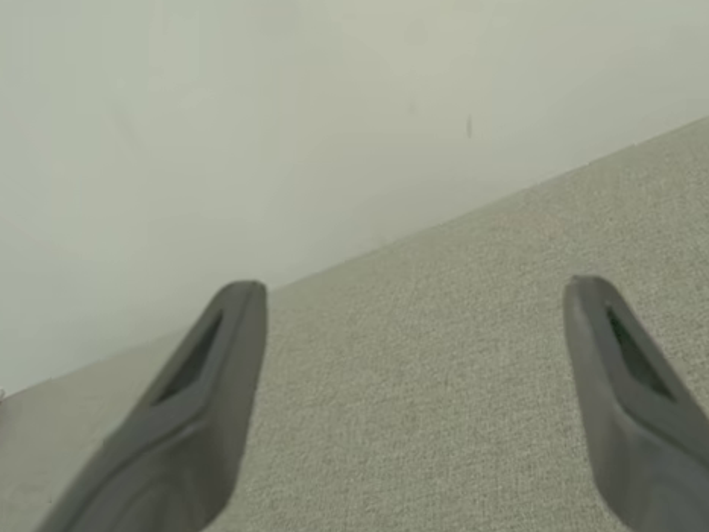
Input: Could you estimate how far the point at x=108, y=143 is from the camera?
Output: About 0.688 metres.
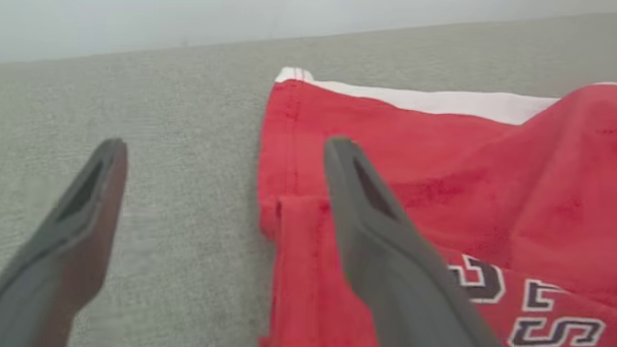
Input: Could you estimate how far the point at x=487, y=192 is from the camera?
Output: About 0.247 metres.
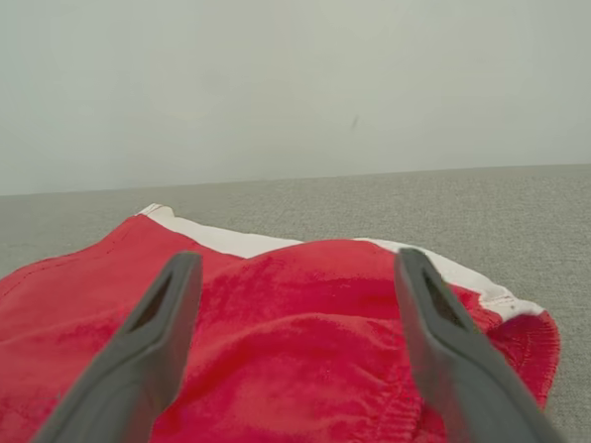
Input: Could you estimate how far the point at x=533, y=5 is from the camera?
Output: About 0.476 metres.
